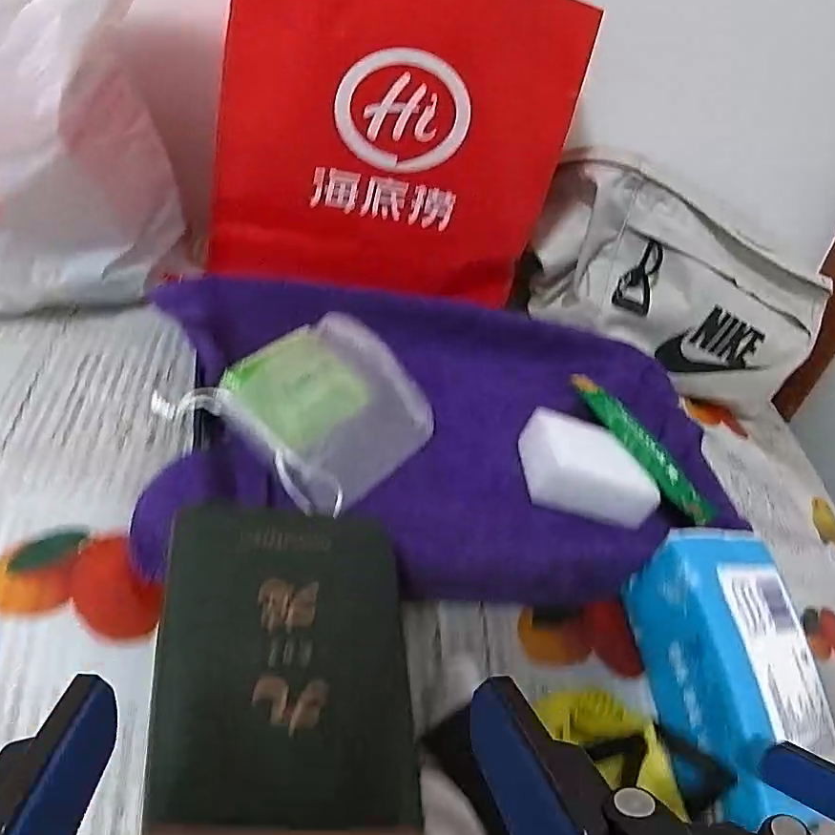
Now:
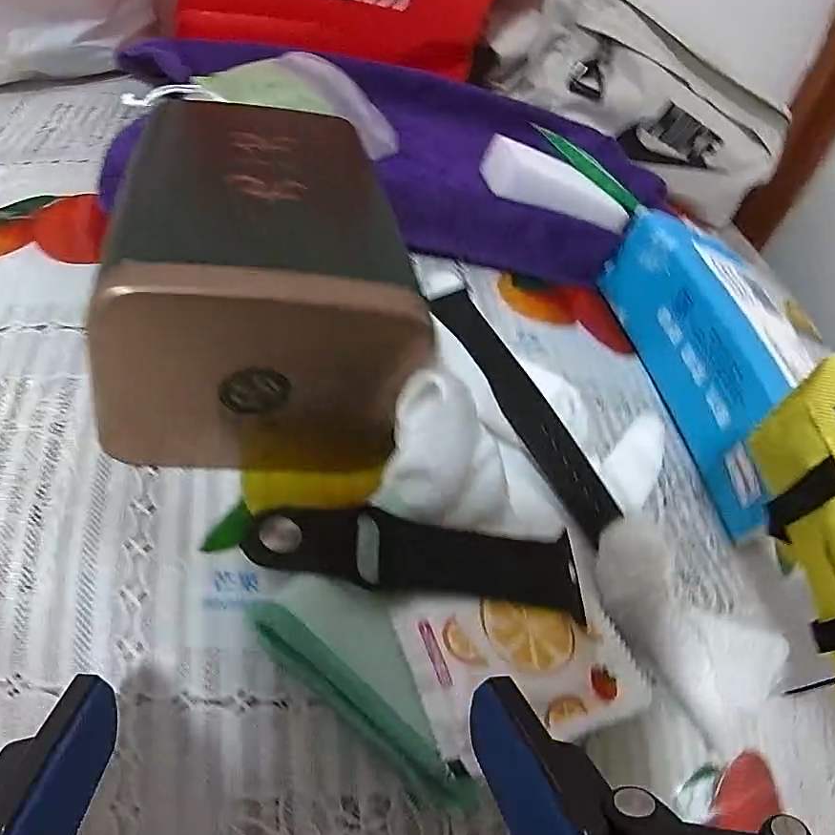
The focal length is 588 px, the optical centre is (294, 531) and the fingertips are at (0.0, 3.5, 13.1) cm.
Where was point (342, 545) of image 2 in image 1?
out of view
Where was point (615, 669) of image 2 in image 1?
out of view
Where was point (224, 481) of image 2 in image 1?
out of view
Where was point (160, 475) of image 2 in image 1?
out of view
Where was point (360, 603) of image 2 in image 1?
out of view
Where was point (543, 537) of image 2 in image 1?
out of view
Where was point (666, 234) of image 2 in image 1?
[690, 567]
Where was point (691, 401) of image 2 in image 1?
[685, 734]
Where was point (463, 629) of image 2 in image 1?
out of view
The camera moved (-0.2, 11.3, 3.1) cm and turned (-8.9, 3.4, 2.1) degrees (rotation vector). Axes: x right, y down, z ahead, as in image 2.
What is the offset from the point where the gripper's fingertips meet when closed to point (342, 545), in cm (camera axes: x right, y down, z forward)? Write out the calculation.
In image 1: out of view, so can't triangulate
Estimated depth ≈ 15.1 cm
Right of the camera = (x − centre x) × depth / focal length = (342 − 294) × 15.1 / 588 = 1.2 cm
Down from the camera = (y − centre y) × depth / focal length = (545 − 531) × 15.1 / 588 = 0.4 cm
Offset = (right, down, depth) − fingertips = (1.2, 0.4, 15.1) − (0.0, 3.5, 13.1) = (1.2, -3.1, 2.0) cm
Would closing now pinch that exact spot? no
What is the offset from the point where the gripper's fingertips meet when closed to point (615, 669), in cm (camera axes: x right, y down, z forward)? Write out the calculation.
In image 1: out of view, so can't triangulate
Estimated depth ≈ 13.7 cm
Right of the camera ≈ 8.6 cm
Down from the camera ≈ 3.7 cm
Offset = (right, down, depth) − fingertips = (8.6, 3.7, 13.7) − (0.0, 3.5, 13.1) = (8.6, 0.2, 0.6) cm
Would closing now pinch that exact spot? no
